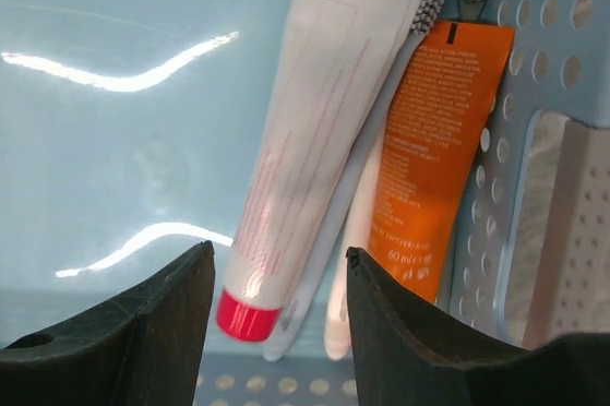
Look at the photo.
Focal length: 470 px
Does the gripper move away from the light-blue perforated plastic basket at pixel column 50, row 66 when it travels right?
yes
Determine if the light-blue perforated plastic basket at pixel column 50, row 66 sits right or left of the orange tube at pixel column 445, row 94 in the picture.
left
If the gripper were moved 2 inches forward, would its fingertips pass beyond the light-blue perforated plastic basket at pixel column 50, row 66?
no
Does pushing the gripper 1.6 inches ahead make its fingertips overshoot the orange tube at pixel column 445, row 94?
no
